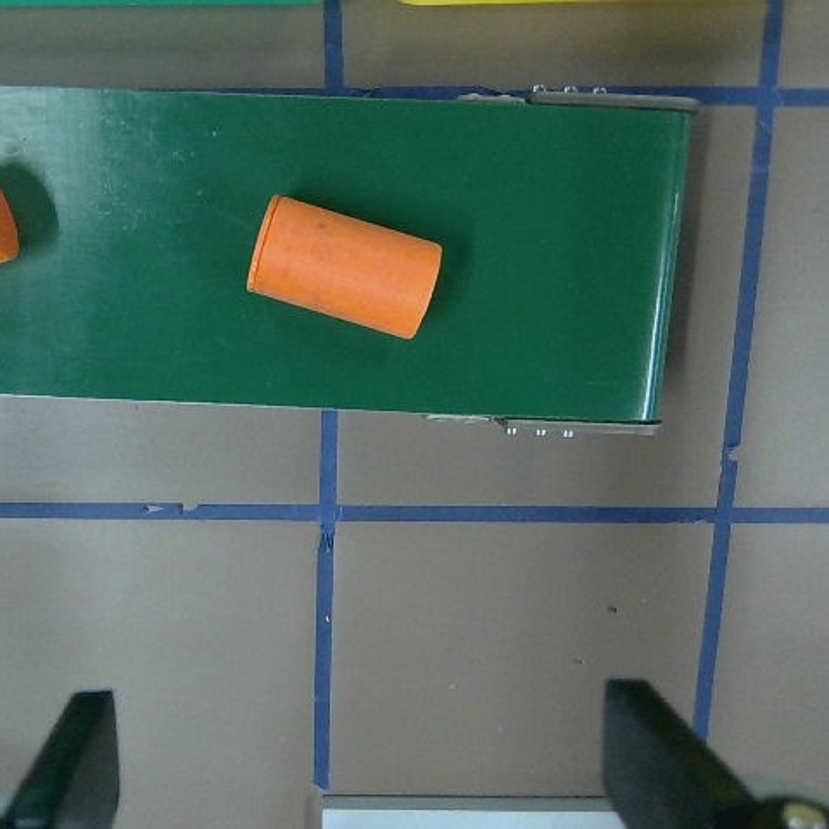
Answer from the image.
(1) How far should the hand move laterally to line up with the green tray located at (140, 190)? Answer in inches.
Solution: 3.4 in left
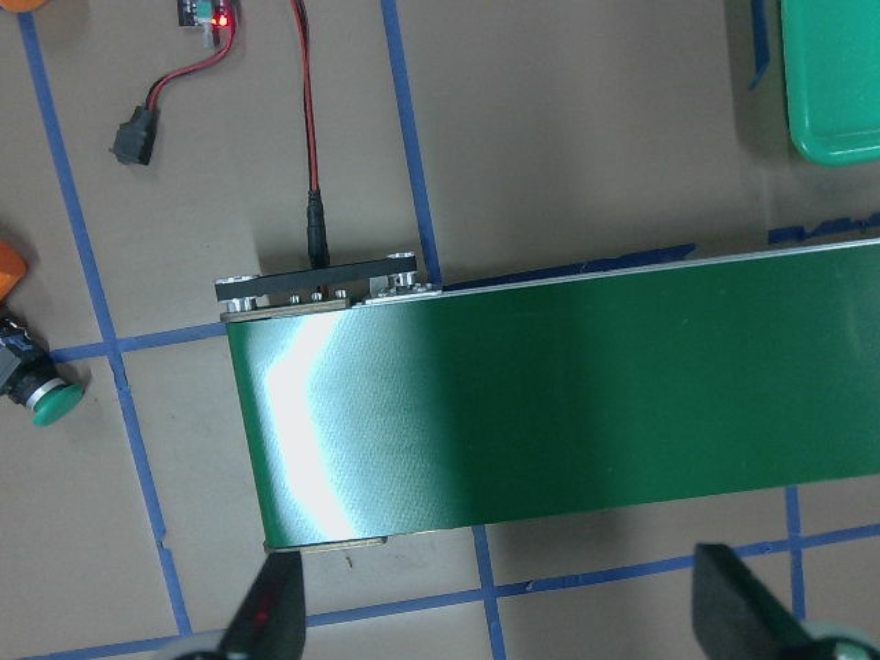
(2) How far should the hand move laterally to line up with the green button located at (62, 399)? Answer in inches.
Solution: 11.1 in left
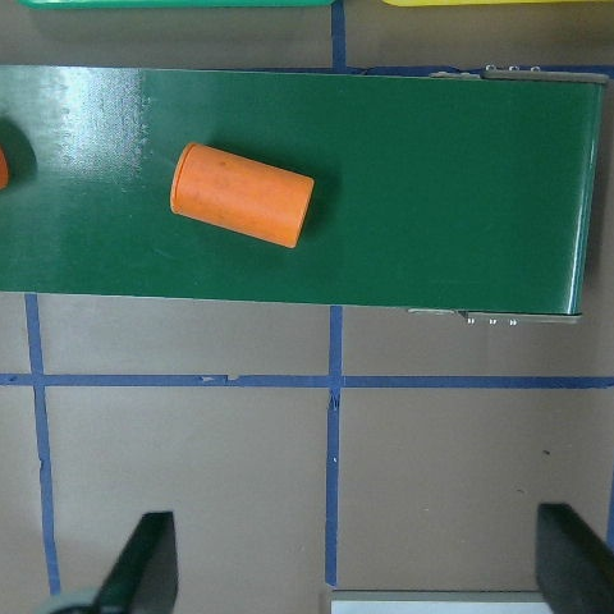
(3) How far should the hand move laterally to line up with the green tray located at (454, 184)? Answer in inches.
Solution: 3.3 in right
